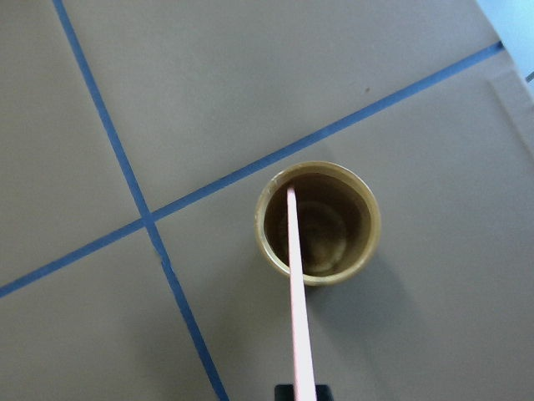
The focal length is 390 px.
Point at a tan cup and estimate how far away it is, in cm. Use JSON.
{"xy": [335, 233], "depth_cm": 36.0}
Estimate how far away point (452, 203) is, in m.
0.371
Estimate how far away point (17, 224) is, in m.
0.406
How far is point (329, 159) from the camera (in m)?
0.387
